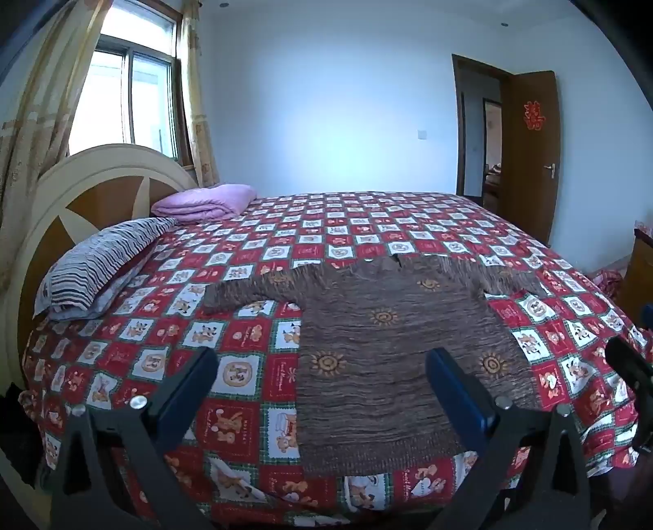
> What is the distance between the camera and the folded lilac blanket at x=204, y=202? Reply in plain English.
It's roughly 1130 mm from the lens.
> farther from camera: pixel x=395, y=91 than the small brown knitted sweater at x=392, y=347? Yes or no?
yes
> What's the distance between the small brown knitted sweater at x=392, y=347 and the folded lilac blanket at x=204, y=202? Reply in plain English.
Around 1131 mm.
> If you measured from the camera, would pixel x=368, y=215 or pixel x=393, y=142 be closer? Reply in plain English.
That would be pixel x=368, y=215.
